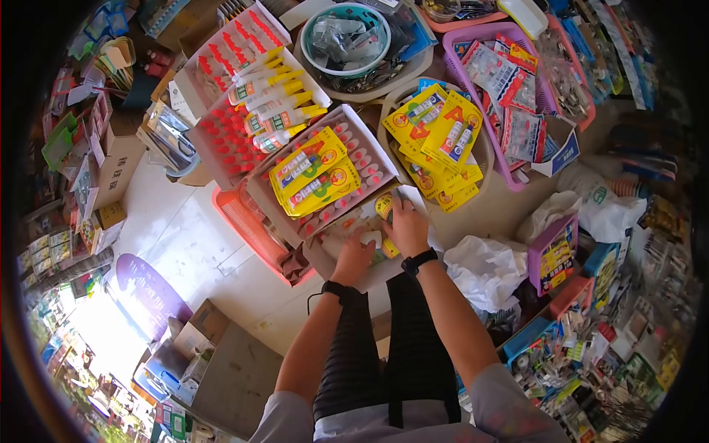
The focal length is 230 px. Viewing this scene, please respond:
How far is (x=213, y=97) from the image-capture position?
0.402m

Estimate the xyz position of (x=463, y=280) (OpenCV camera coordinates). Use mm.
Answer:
(453, 243, 929)

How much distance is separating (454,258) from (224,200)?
3.372 ft

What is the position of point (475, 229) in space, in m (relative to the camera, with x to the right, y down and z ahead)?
(0.602, 0.018, 1.113)

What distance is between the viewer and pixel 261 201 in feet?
1.422

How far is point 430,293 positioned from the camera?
37.1 centimetres

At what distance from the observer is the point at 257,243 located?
2.396ft

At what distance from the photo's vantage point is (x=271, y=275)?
1211 mm

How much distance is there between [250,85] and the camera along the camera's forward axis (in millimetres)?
289

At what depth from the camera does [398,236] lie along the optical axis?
0.440m

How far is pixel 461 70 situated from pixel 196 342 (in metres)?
1.693

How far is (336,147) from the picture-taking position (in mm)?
401

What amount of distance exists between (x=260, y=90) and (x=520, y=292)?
158.7 centimetres

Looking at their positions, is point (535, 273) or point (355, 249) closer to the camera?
point (355, 249)

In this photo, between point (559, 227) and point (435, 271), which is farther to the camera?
point (559, 227)

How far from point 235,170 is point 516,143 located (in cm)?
68.0

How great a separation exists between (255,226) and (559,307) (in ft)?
4.887

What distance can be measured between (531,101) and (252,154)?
28.55 inches

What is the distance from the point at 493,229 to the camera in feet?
3.854

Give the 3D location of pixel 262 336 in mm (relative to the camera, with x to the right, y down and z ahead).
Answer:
(-643, 710, 1232)
